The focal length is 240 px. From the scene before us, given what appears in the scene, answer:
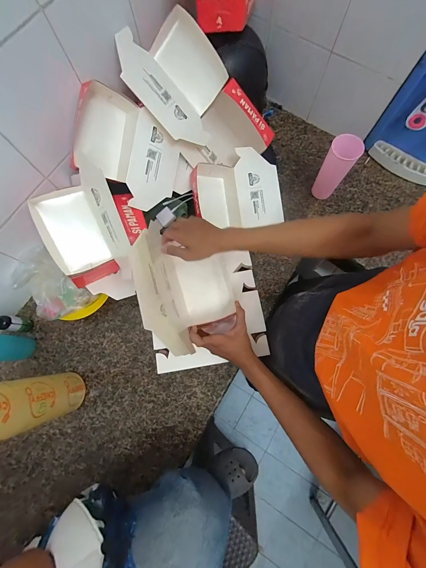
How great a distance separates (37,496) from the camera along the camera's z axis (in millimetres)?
558

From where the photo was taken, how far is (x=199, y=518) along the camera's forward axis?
354 mm

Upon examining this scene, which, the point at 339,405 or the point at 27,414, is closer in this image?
the point at 339,405

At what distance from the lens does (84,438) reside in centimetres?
58.3

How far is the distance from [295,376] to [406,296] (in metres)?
0.261

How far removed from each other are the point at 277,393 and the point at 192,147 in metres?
0.649

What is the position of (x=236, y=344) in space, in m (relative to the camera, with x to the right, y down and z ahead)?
(0.050, 0.131, 0.512)

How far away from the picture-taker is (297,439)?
1.329 ft

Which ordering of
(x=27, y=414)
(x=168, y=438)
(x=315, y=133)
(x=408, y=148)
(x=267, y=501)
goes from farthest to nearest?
(x=267, y=501), (x=315, y=133), (x=408, y=148), (x=168, y=438), (x=27, y=414)

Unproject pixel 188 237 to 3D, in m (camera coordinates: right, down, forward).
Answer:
(-0.049, -0.094, 0.477)

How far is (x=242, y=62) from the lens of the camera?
658mm

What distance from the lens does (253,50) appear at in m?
0.641

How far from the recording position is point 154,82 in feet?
1.857

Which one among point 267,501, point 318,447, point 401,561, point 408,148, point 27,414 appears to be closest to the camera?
point 401,561

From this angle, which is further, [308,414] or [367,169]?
[367,169]

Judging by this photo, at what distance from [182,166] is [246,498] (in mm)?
1169

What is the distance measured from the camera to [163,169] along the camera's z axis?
62.6cm

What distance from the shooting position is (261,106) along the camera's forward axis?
784 mm

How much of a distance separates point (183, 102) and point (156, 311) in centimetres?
55.3

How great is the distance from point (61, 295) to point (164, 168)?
422 millimetres

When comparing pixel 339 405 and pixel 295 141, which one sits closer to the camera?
pixel 339 405

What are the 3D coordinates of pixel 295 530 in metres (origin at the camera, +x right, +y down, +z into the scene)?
(0.411, 1.236, 1.180)

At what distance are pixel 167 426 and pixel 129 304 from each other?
329 mm
